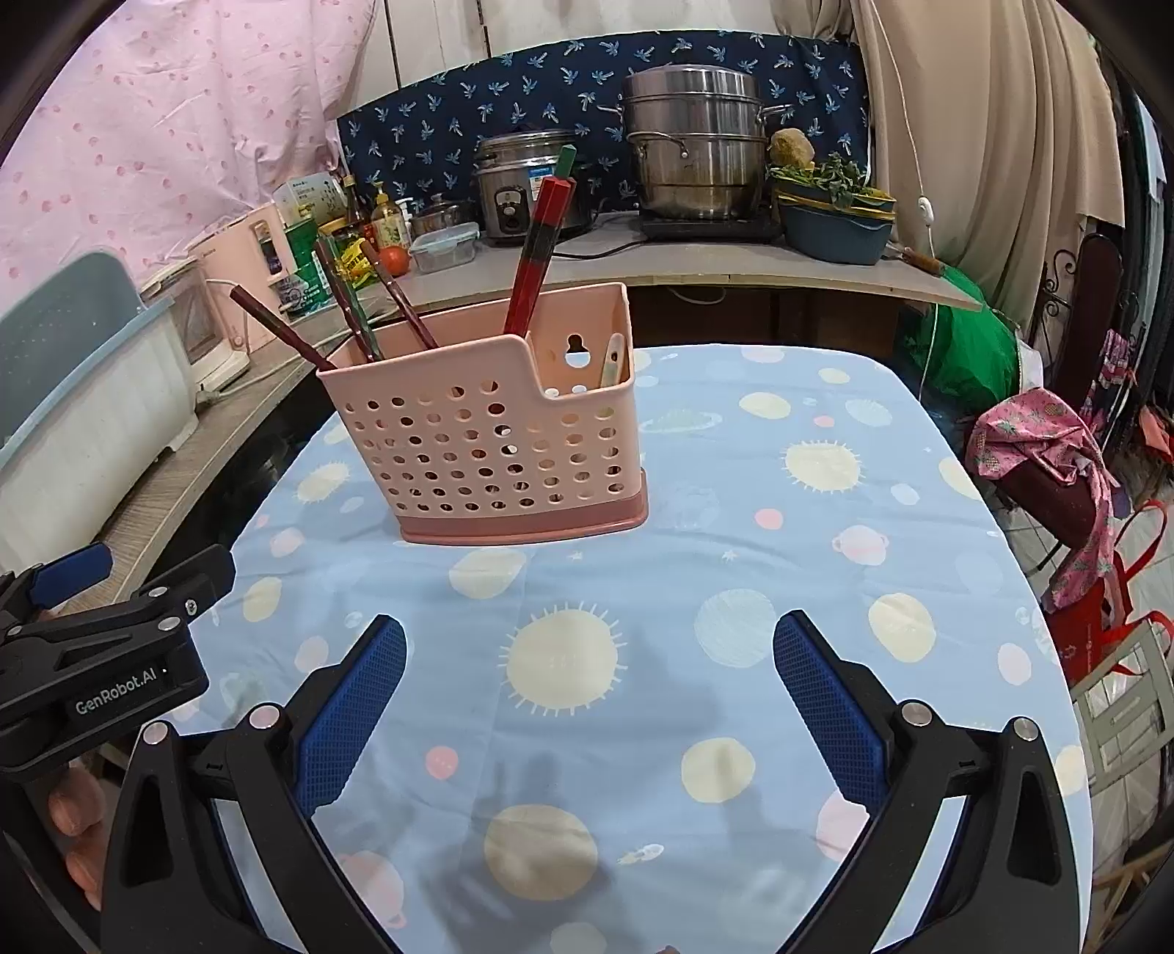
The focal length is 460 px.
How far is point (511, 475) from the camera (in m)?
0.270
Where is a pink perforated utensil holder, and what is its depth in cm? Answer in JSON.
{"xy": [486, 439], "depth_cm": 25.1}
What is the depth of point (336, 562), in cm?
31.4
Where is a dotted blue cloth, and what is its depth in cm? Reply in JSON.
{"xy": [588, 763], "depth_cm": 19.2}
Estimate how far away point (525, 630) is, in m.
0.253
